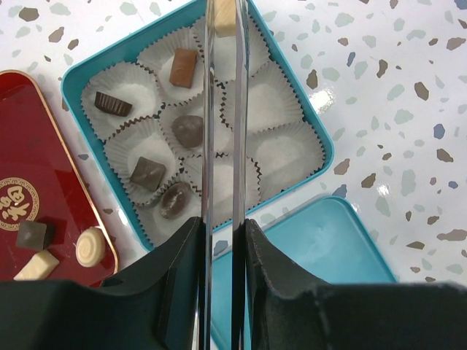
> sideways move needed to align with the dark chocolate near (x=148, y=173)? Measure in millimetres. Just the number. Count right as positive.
-78
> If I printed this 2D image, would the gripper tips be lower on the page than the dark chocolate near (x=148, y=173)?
yes
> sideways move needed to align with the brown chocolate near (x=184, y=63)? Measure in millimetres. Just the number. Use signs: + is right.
-44
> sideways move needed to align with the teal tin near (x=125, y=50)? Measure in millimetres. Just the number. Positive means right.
-95
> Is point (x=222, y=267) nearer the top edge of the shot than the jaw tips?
no
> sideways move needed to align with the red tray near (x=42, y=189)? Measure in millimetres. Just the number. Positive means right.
-196
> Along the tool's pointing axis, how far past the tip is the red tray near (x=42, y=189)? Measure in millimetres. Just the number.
108
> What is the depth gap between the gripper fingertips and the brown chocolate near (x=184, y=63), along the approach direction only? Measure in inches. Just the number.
7.4
